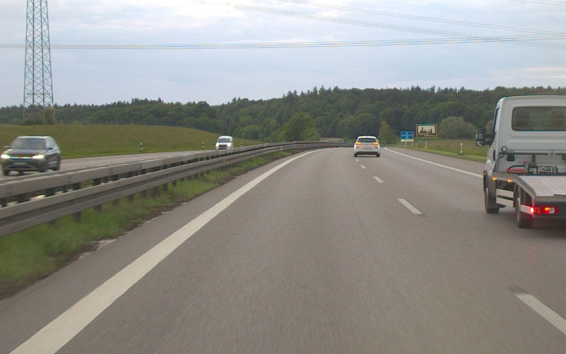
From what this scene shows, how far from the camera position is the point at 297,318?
11.3 metres

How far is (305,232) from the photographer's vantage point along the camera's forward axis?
68.8 feet

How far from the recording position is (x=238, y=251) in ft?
57.3

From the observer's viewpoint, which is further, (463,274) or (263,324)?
(463,274)

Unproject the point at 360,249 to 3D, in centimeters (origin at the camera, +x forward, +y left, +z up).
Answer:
(1785, -100, -93)

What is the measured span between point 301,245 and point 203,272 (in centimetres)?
379

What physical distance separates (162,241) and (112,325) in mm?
8186

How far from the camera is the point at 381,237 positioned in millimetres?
19938

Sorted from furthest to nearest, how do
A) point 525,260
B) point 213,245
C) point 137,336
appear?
point 213,245, point 525,260, point 137,336

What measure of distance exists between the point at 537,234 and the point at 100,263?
761 centimetres

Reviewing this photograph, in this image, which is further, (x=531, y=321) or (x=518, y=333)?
(x=531, y=321)

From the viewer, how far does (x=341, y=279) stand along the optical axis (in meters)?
14.4

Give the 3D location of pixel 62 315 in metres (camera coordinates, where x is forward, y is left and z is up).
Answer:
(11.49, 1.82, -1.13)

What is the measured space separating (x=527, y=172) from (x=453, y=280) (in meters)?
9.41

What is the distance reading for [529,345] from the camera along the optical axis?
9.95 meters

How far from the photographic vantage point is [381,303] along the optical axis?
12330 millimetres

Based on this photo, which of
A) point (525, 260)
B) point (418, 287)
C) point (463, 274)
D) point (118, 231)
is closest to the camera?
point (418, 287)

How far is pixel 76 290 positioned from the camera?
43.9 ft

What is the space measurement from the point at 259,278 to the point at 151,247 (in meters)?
4.10

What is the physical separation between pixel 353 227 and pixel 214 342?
12073 millimetres

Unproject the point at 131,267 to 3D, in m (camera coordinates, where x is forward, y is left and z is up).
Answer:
(15.39, 1.67, -0.99)

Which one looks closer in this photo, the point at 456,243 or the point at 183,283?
the point at 183,283

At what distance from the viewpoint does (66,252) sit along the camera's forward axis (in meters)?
17.0
